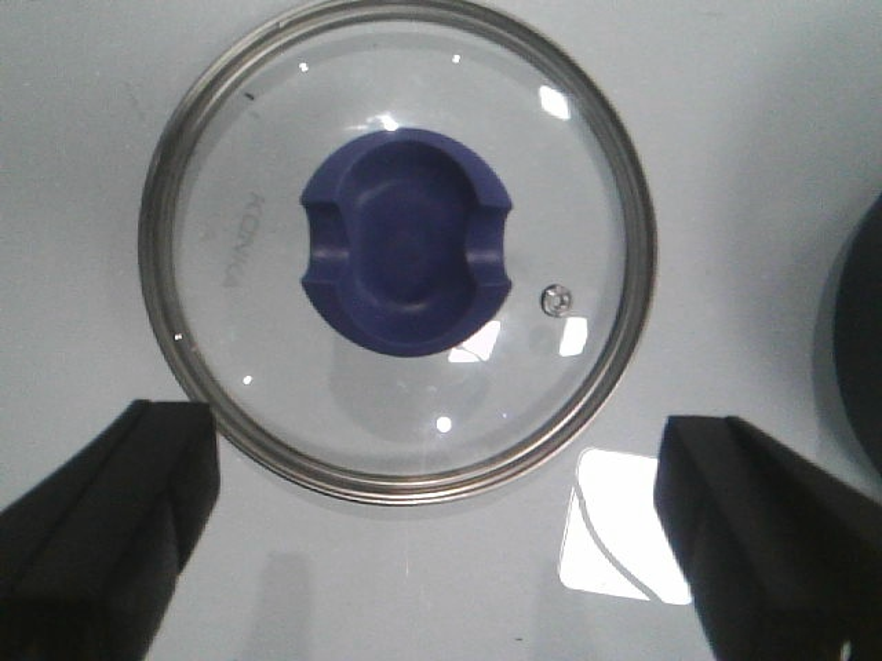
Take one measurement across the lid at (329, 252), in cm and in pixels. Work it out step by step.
True span: about 17.7 cm
Opposite edges: (139, 252), (653, 252)
Span in pixels = 653 - 139 = 514 px
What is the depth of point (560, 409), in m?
0.242
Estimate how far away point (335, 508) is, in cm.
23.7
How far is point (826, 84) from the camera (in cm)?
24.6
